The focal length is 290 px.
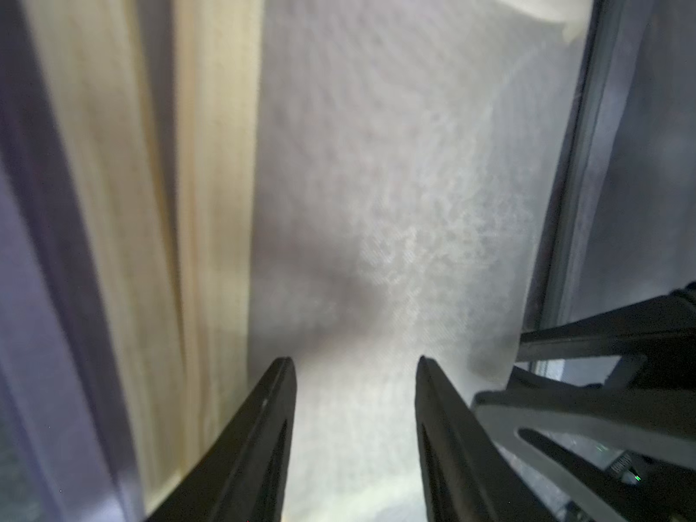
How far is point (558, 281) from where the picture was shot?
154 millimetres

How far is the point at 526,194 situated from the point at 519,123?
0.099 feet

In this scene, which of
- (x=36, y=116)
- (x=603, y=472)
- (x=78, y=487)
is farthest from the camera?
(x=603, y=472)

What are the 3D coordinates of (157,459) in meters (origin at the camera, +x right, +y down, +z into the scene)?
(-0.055, 0.054, 0.086)

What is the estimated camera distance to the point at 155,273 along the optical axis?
7.3 centimetres

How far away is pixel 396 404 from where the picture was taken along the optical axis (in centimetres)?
12.6

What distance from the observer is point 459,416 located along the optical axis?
0.231ft

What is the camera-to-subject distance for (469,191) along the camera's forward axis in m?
0.111

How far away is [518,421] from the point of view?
11.0cm

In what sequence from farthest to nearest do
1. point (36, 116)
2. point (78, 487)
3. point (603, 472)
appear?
1. point (603, 472)
2. point (78, 487)
3. point (36, 116)

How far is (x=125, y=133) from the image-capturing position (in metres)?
0.064

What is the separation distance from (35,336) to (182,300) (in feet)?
0.094

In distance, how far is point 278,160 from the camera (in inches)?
3.12

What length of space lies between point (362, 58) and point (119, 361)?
9.8 cm

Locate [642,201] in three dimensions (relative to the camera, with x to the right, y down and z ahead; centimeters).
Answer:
(15.6, -3.0, 15.2)

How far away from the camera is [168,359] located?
3.14 inches

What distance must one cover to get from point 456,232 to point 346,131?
57 mm

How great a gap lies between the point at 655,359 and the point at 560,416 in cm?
4.8

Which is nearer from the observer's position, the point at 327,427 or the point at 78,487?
the point at 78,487

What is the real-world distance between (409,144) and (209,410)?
0.098m

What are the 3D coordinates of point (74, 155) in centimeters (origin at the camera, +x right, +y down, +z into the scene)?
(-5.8, -2.1, 6.1)

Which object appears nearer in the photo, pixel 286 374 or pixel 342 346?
pixel 286 374

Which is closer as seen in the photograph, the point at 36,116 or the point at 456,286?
the point at 36,116
